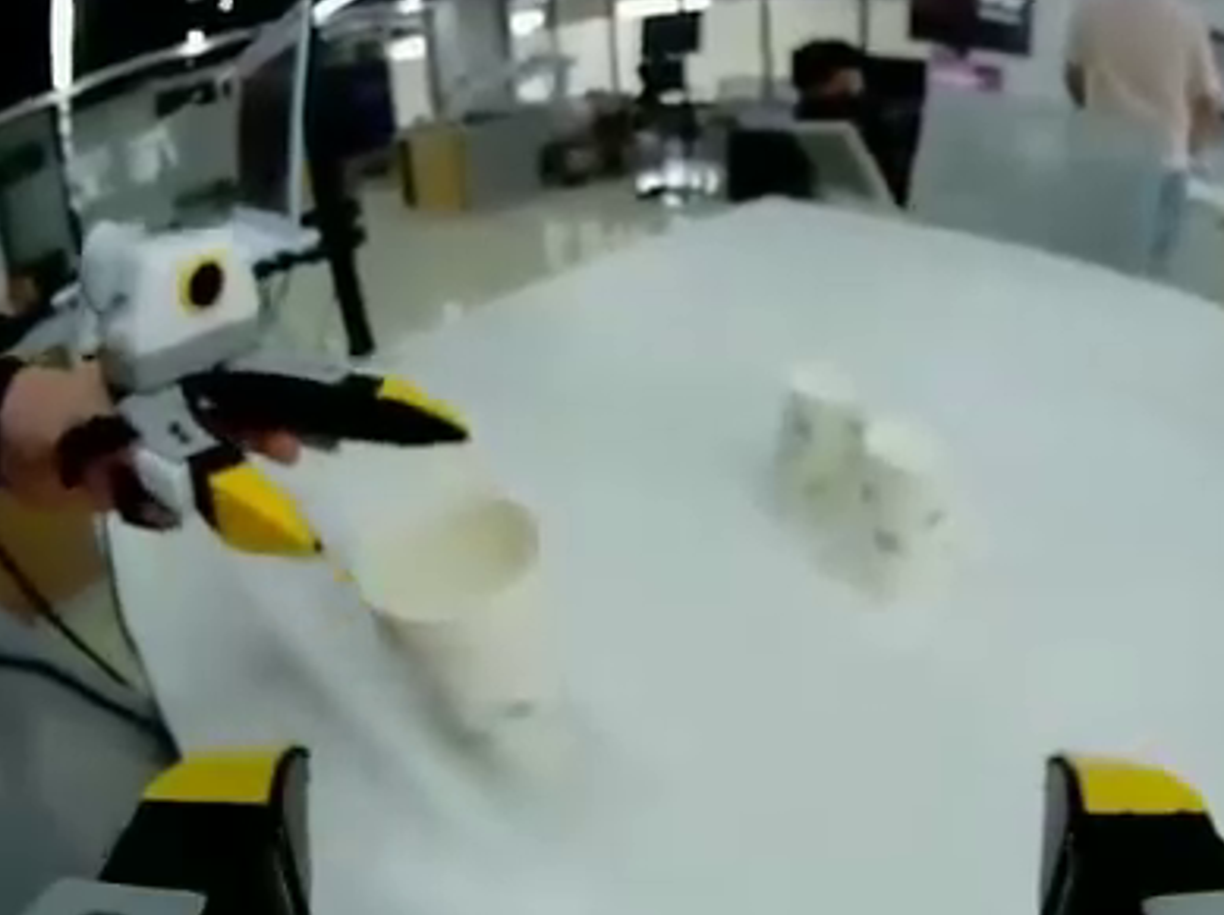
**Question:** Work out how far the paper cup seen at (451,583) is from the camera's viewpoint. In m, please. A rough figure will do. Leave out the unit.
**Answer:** 0.26

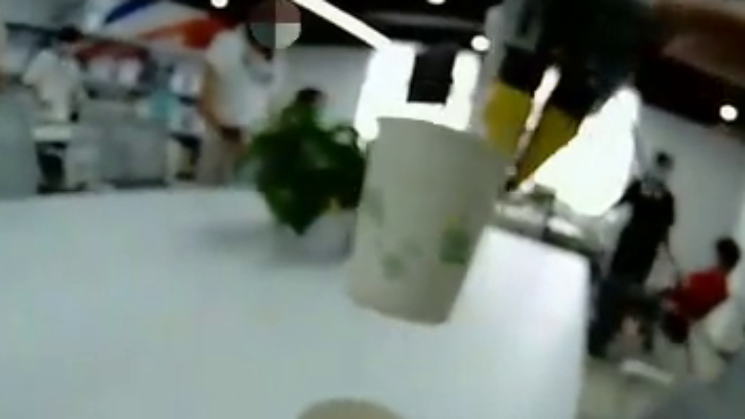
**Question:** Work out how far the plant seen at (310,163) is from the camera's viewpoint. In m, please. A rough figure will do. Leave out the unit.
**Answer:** 0.79

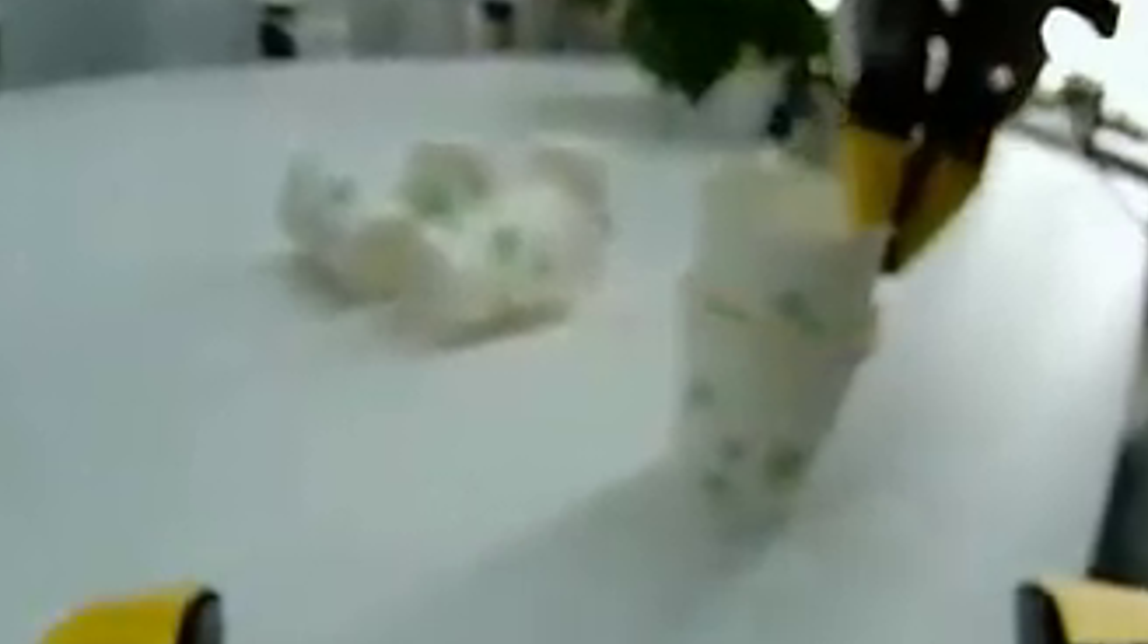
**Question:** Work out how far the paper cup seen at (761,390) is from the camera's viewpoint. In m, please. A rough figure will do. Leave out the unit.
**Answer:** 0.24

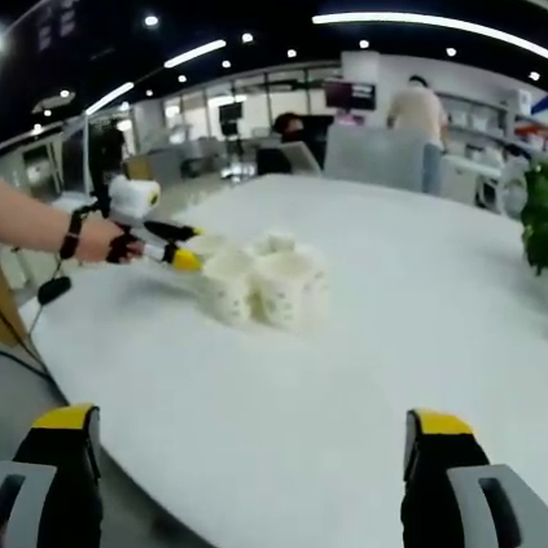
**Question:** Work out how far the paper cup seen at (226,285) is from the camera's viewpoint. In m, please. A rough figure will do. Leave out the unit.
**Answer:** 0.36

